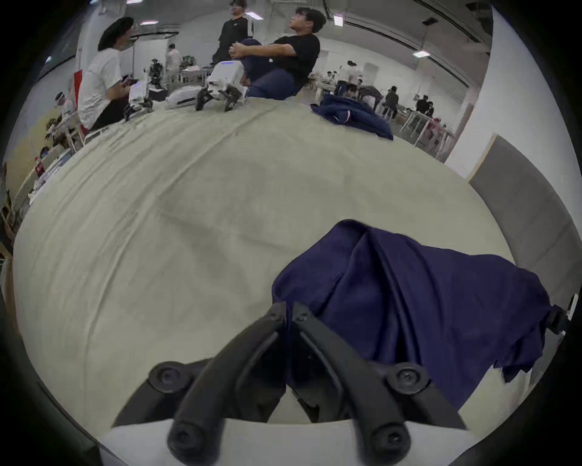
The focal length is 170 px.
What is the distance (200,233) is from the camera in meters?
0.151

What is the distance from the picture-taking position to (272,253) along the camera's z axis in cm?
15.2

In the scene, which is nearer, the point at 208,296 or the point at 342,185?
the point at 208,296

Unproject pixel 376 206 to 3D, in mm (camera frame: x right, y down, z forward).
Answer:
(121, -39, 225)

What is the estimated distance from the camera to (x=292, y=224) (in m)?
0.176

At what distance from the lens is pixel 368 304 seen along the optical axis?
5.13 inches

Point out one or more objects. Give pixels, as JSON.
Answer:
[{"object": "shirt", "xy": [409, 298]}]

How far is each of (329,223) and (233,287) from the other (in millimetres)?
118

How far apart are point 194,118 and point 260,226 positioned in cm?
44.6

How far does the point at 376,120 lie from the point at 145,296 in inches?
29.31

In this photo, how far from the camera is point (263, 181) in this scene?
0.214m

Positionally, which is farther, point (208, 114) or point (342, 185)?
point (208, 114)

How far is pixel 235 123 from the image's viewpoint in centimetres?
35.0

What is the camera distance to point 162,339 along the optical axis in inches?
3.53

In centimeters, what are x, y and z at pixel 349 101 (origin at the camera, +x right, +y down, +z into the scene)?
(22.0, -50.2, 50.6)

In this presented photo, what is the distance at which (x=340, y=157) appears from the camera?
0.993 ft

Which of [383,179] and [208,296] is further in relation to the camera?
[383,179]

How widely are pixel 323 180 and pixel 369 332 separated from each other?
197 mm
